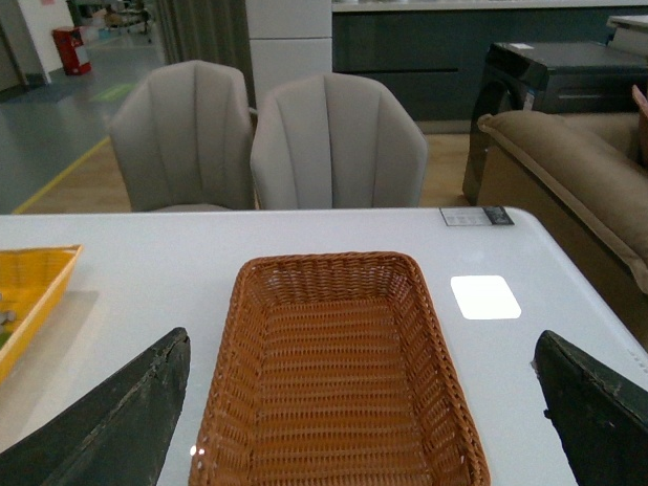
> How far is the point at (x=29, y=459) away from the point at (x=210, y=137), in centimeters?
About 137.4 centimeters.
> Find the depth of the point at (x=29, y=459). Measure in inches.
About 2.4 inches.
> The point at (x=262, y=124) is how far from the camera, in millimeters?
About 1064 millimeters.
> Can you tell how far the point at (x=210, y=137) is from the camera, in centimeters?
About 134.4 centimeters.
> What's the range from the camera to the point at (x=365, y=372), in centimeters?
About 48.3 centimeters.
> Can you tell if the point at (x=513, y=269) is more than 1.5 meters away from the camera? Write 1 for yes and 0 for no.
0
